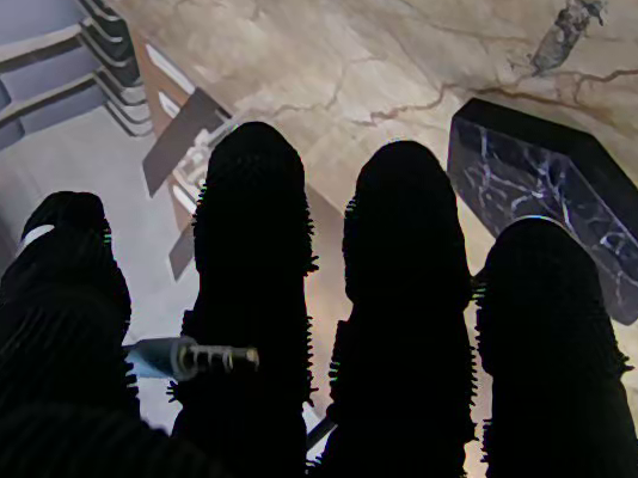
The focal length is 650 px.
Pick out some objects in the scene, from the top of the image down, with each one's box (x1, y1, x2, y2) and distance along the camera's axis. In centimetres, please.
1. gray storage bin: [0, 39, 97, 102], 91.6 cm
2. gray storage bin: [20, 82, 105, 134], 86.3 cm

